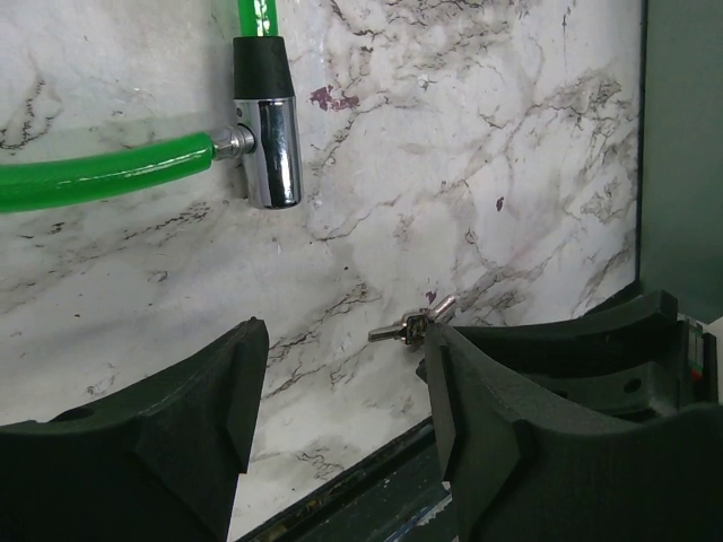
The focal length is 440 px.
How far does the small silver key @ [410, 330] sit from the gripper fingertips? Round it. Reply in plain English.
About 12 centimetres.

